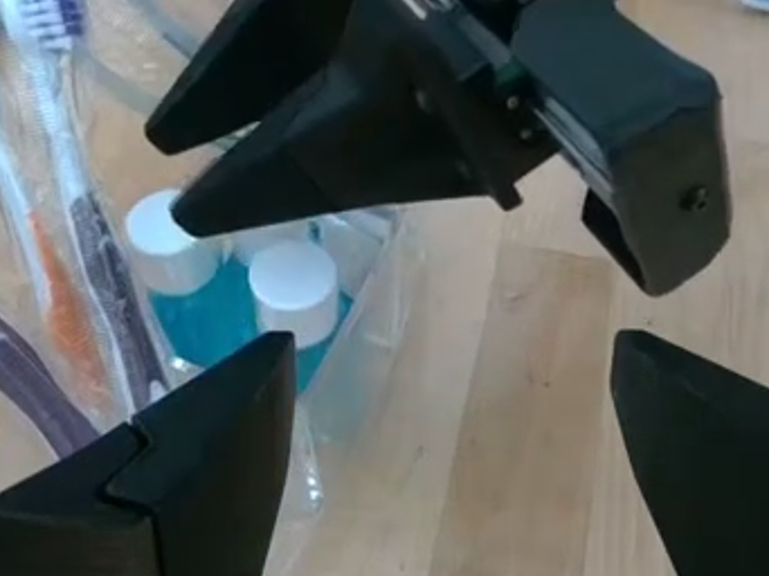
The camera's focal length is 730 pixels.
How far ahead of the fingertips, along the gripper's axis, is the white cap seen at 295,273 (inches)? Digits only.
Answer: 2.8
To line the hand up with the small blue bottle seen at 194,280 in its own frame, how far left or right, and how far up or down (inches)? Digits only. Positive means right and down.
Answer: -2.4, 1.0
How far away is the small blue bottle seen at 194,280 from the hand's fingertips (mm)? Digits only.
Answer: 107
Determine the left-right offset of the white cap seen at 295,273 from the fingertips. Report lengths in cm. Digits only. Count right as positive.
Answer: -3.2
